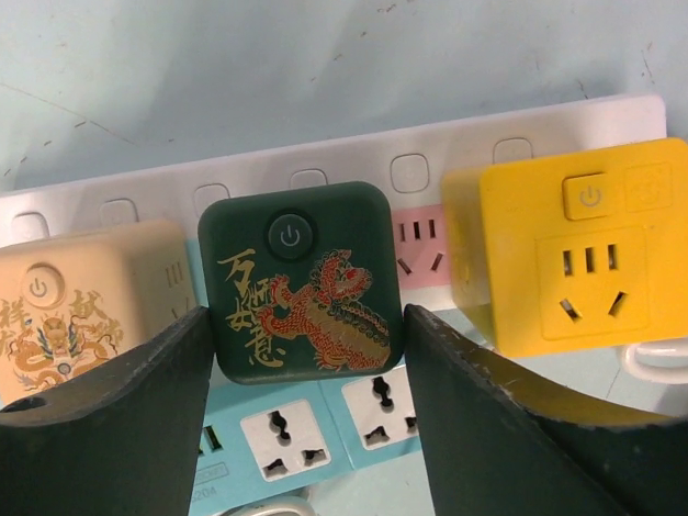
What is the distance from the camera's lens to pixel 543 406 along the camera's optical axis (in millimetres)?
73

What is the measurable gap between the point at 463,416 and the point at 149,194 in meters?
0.159

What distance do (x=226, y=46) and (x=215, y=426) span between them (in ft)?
0.576

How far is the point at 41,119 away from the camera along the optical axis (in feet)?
0.720

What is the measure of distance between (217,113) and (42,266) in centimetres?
11.2

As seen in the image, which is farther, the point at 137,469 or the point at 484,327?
the point at 484,327

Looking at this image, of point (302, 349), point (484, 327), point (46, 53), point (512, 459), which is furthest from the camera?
point (46, 53)

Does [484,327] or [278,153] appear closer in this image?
[484,327]

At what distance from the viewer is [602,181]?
13.7 cm

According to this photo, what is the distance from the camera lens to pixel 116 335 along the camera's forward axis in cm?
14.4

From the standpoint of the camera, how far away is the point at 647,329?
0.477 ft

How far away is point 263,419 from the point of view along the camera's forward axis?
0.692 ft

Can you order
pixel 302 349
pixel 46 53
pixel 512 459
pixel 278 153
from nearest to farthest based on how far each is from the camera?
1. pixel 512 459
2. pixel 302 349
3. pixel 278 153
4. pixel 46 53

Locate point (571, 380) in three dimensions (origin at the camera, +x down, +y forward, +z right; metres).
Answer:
(0.060, 0.240, 0.112)

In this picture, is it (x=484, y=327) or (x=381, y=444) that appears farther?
(x=381, y=444)

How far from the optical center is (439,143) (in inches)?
7.67

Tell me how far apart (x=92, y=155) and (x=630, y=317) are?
23.2 cm

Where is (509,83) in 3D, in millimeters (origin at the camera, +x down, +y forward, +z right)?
(-79, 220, 75)

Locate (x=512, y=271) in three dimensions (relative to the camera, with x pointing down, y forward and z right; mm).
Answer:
(4, 144, 50)

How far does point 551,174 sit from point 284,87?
0.131 metres

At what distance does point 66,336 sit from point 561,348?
0.154 m

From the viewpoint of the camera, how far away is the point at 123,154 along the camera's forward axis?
8.76 inches

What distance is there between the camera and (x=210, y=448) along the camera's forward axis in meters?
0.213
